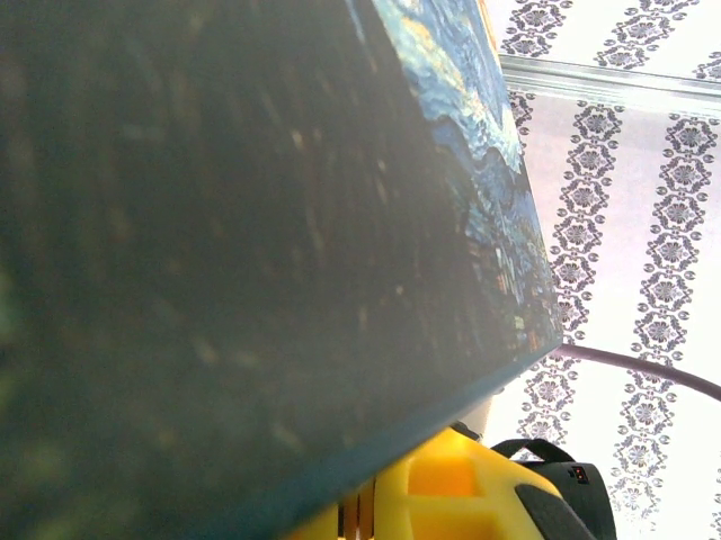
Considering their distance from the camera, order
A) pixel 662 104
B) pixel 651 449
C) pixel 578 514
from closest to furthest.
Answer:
1. pixel 578 514
2. pixel 651 449
3. pixel 662 104

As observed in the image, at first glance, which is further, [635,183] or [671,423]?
[635,183]

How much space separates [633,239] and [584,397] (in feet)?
0.809

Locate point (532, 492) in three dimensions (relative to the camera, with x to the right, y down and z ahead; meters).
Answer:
(0.025, 0.030, 0.061)

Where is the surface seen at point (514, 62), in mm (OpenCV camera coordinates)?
(251, -330, 685)

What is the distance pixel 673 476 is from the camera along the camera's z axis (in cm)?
60.9

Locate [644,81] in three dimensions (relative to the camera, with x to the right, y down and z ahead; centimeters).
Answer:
(43.6, -28.7, 65.4)

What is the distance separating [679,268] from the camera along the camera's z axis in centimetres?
64.0

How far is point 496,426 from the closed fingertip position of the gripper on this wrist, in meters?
0.621

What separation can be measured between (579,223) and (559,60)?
0.250 m

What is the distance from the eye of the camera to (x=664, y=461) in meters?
0.612

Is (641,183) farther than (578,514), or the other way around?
(641,183)

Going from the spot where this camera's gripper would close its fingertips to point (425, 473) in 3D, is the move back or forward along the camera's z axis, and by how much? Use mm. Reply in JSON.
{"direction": "back", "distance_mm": 22}

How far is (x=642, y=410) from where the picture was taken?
624 millimetres

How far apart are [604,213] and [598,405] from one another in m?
0.285

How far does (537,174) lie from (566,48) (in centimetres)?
18.2

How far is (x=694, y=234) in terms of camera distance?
0.643m

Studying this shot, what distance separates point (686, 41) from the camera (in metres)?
0.578

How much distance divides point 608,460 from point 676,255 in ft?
1.027

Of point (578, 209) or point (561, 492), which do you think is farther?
point (578, 209)

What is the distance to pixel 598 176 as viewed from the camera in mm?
673

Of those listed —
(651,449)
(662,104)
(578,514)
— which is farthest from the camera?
(662,104)

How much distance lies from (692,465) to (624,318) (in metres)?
0.215

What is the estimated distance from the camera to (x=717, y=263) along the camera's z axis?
0.634 metres

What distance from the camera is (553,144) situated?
0.688 m

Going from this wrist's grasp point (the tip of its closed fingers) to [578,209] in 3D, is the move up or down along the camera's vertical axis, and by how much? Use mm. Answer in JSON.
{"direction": "up", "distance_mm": 132}

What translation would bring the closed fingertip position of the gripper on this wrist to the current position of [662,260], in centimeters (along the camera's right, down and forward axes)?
(45.5, -5.4, 55.1)
